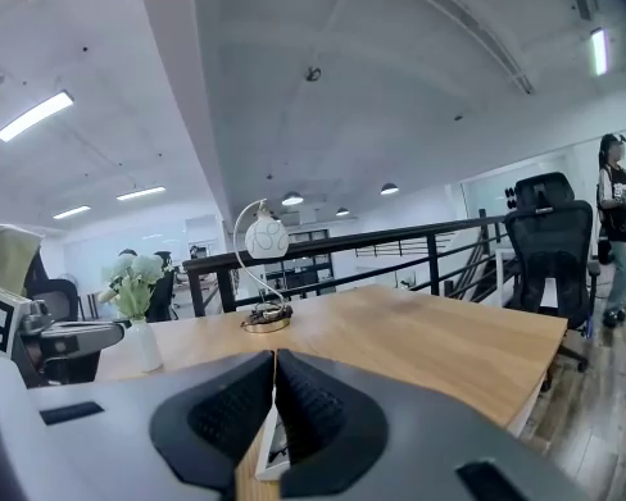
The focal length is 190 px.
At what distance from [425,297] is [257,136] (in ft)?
13.712

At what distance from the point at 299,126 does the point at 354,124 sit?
4.004 ft

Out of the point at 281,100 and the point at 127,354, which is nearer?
the point at 127,354

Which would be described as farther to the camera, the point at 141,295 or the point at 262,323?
the point at 262,323

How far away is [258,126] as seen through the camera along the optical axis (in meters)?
3.285

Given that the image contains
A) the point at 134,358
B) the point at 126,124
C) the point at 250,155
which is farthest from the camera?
the point at 250,155

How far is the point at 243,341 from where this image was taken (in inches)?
19.10

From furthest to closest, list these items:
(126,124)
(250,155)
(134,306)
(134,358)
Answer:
(250,155) > (126,124) > (134,358) > (134,306)

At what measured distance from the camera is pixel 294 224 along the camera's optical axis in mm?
7342

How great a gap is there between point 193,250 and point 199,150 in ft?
13.388

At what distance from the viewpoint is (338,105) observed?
316.7 cm

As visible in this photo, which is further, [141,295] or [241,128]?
[241,128]

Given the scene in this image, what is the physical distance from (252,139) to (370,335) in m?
4.320

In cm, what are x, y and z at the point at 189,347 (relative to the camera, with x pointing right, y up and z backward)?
(-34.4, -28.2, -44.0)

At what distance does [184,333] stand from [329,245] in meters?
0.777

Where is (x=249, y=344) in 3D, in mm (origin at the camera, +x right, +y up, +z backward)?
(-166, -256, -469)

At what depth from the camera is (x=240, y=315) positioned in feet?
2.363

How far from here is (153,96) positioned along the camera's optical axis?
187.3 centimetres

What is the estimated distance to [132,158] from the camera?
2946mm

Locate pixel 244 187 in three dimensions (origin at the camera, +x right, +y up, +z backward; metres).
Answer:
(-2.127, 2.019, -5.676)

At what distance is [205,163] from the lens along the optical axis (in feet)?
6.451

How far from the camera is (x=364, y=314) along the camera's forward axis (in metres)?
0.597

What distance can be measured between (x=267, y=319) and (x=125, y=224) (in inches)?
272.08
